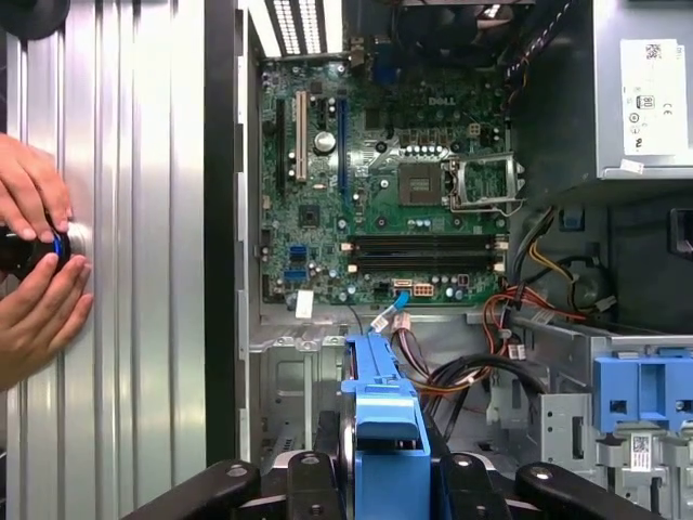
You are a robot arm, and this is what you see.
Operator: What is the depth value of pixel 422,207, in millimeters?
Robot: 430 millimeters
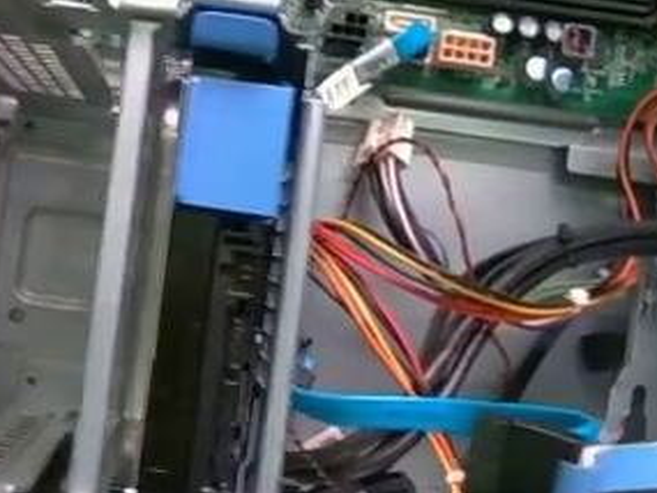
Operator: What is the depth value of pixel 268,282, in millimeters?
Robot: 192 millimeters
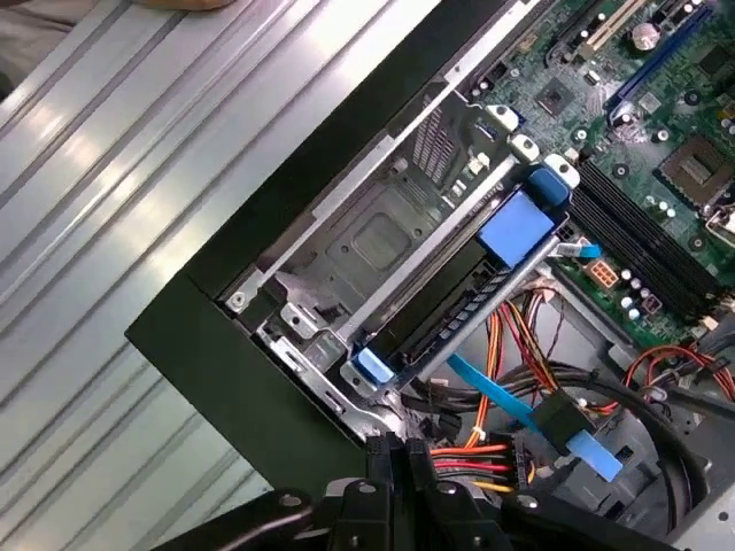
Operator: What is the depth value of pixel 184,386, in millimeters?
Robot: 180 millimeters
